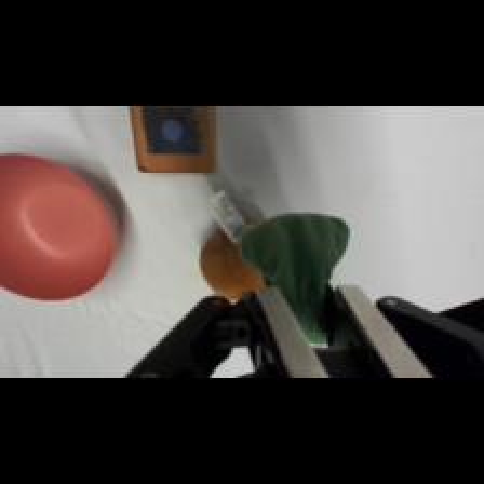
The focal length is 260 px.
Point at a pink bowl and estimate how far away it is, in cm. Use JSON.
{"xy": [57, 238], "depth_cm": 34.9}
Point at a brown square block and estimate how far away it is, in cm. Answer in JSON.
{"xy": [167, 139], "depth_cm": 28.5}
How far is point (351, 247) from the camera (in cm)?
37.6
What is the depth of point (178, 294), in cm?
39.0
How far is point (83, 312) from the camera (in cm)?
39.2
